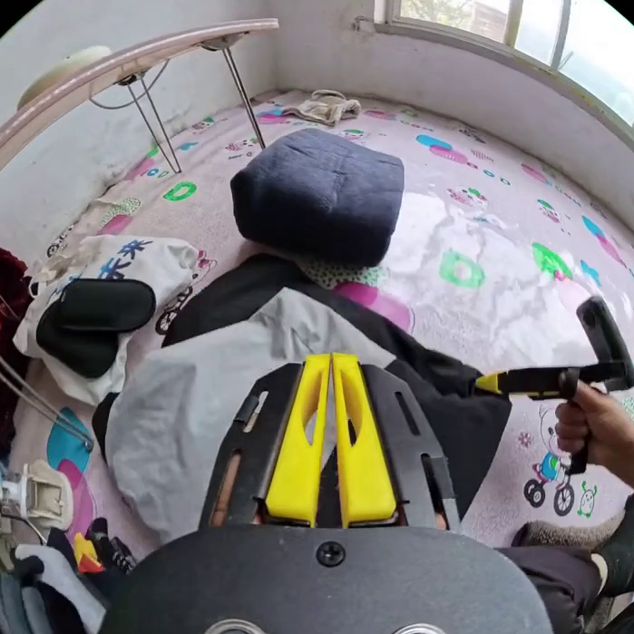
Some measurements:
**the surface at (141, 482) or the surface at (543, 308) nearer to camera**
the surface at (141, 482)

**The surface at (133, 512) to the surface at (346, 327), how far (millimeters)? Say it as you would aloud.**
four hundred fifty-six millimetres

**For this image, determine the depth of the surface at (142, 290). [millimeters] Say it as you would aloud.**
three hundred ninety-one millimetres

